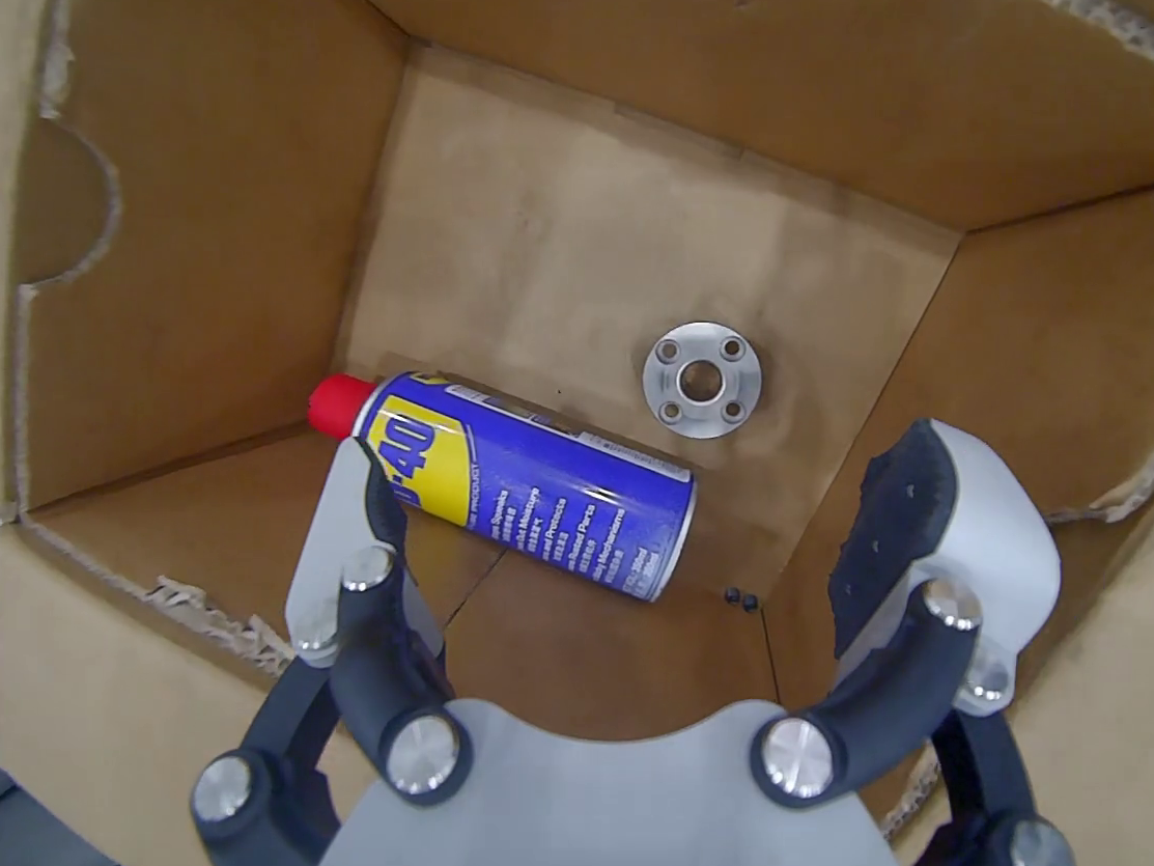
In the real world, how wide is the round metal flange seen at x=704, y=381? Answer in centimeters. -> roughly 5.6 centimeters
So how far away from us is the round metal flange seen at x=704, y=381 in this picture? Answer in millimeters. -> roughly 244 millimeters
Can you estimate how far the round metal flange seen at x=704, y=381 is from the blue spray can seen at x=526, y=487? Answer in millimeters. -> roughly 99 millimeters
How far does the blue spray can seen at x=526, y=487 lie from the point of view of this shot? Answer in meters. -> roughly 0.216 meters
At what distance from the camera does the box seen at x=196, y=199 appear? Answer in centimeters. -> roughly 17.9 centimeters
